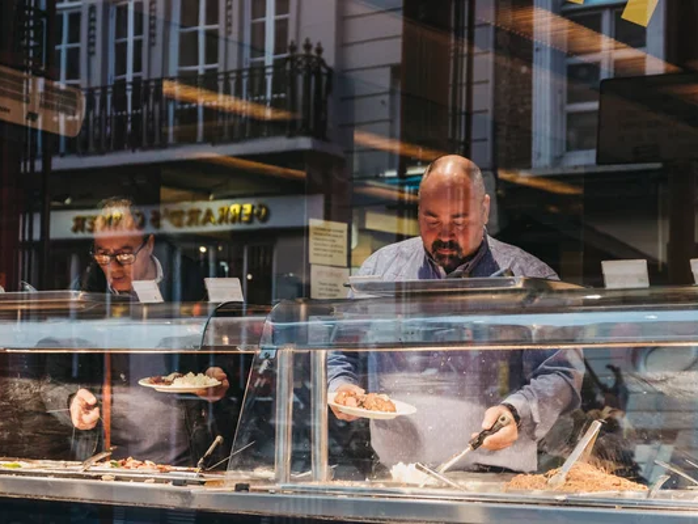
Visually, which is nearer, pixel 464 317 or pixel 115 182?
pixel 464 317

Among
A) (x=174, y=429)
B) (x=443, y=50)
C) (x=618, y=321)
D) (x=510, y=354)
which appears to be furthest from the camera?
(x=443, y=50)

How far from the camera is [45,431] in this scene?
353 cm

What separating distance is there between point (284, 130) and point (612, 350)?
19.7ft

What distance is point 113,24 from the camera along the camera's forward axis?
8678mm

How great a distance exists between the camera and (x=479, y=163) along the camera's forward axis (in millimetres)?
7731

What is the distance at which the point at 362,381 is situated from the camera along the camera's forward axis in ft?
9.48

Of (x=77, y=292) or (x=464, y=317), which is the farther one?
(x=77, y=292)

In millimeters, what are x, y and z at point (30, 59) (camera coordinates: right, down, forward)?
(-2022, -1286, 6464)

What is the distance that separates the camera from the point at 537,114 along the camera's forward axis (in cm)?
765

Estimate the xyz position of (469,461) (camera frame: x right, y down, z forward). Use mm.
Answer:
(332, 551, 2805)

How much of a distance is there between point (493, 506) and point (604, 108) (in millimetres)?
4972

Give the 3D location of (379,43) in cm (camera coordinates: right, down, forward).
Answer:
(24, -177, 825)

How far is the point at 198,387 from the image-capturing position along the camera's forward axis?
10.8 ft

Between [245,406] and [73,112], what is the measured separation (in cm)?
523

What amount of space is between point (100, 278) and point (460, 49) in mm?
4306

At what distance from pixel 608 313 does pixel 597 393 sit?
69 cm

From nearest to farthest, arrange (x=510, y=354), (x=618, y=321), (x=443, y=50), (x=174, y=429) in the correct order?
(x=618, y=321)
(x=510, y=354)
(x=174, y=429)
(x=443, y=50)

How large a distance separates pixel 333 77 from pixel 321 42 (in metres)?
0.36

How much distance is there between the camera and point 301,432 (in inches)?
108

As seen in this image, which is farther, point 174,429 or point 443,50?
point 443,50

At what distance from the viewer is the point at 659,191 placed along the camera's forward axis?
23.2 feet

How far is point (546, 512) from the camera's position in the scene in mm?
2297
